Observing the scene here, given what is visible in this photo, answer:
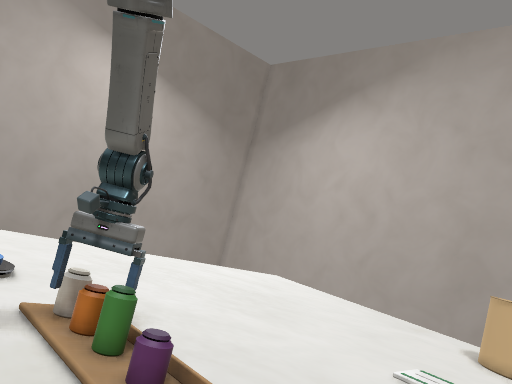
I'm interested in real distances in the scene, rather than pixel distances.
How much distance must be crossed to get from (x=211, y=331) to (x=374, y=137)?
10.575 feet

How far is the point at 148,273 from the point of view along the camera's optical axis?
5.310ft

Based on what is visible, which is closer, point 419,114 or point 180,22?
point 419,114

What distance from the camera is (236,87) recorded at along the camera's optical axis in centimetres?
497.0

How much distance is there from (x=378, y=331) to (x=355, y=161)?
2.567m

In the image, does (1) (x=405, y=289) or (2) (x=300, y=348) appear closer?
(2) (x=300, y=348)

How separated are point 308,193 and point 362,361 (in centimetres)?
328.1

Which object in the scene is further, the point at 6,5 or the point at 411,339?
the point at 6,5

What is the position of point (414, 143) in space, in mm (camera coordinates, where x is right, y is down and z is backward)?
(1269, -388, -3636)

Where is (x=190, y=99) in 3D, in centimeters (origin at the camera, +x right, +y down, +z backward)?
(-66.5, -93.9, -461.2)

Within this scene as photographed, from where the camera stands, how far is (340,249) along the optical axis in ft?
12.858

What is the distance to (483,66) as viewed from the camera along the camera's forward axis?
336.7cm

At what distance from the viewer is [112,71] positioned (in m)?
0.680

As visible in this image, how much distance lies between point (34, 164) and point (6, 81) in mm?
674

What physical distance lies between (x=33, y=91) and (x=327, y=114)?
8.528ft

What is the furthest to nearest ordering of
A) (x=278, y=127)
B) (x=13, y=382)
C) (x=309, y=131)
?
(x=278, y=127), (x=309, y=131), (x=13, y=382)

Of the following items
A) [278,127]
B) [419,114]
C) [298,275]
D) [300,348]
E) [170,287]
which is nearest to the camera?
[300,348]

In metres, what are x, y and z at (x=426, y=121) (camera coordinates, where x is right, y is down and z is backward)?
(1.353, -0.559, -3.605)

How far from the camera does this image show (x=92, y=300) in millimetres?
728

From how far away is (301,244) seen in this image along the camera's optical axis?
4.258 m

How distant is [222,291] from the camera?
1.633m

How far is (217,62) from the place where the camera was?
477.7 cm

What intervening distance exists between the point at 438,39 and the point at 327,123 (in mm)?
1199
